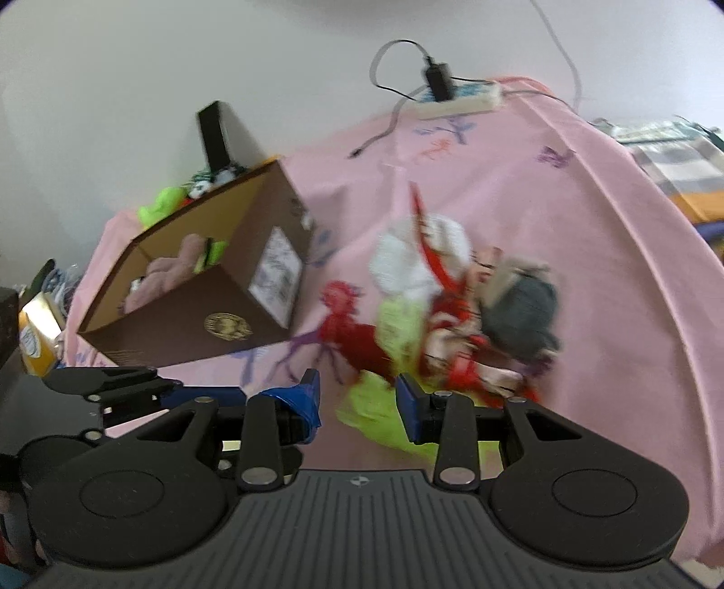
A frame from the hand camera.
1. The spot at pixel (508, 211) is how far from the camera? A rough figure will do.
approximately 32cm
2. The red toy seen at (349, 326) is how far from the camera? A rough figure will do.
approximately 25cm
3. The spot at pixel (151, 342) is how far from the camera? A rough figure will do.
approximately 33cm
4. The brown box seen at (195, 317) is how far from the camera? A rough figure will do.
approximately 29cm
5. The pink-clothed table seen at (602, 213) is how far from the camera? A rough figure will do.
approximately 26cm
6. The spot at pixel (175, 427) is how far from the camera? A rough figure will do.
approximately 7cm
